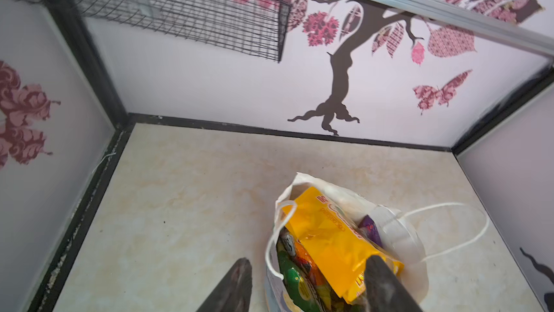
The green packet @ (300, 288) or the yellow packet @ (319, 225): which one is nearer the fingertips?
yellow packet

In this image, how far are the gripper's fingertips from the purple packet @ (371, 231) (centimetres)? Just the number.
30.9

